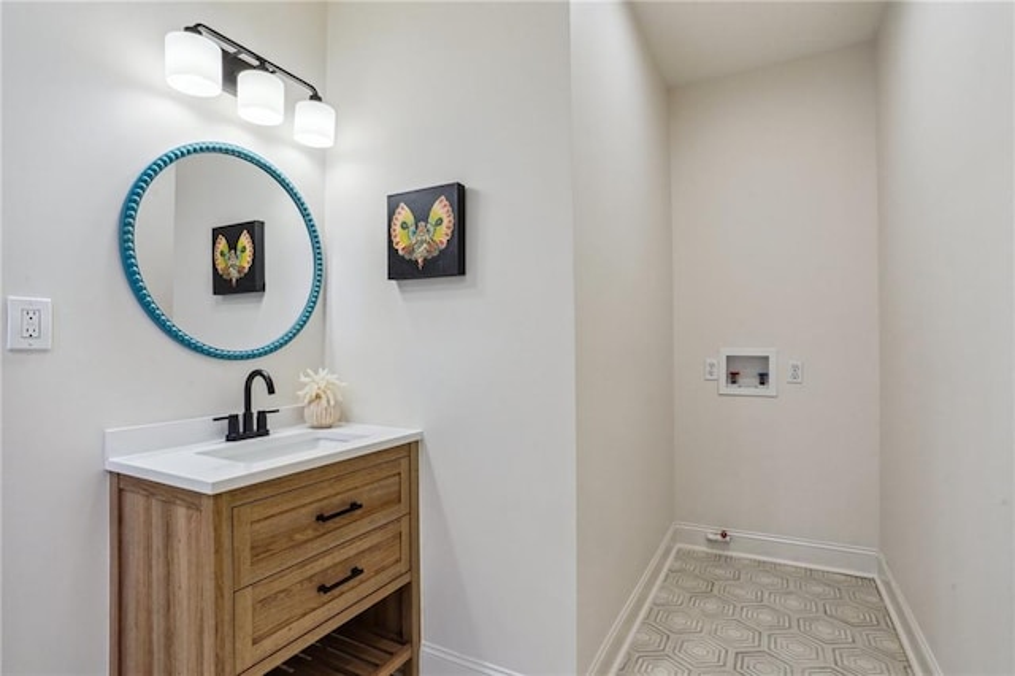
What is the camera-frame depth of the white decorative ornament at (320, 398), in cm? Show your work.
Edges: (320, 368), (320, 428)
True size across the view ≈ 22.1 cm
Apparent size = 428 − 368 = 60 px
Focal length ≈ 520 px
Distance = focal length × true size ÷ apparent size = 520 × 22.1 ÷ 60 = 191.5 cm
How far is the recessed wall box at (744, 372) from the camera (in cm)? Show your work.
Edges: (718, 372), (775, 372)
True size across the view ≈ 31.1 cm
Apparent size = 775 − 718 = 57 px
Distance = focal length × true size ÷ apparent size = 520 × 31.1 ÷ 57 = 283.7 cm
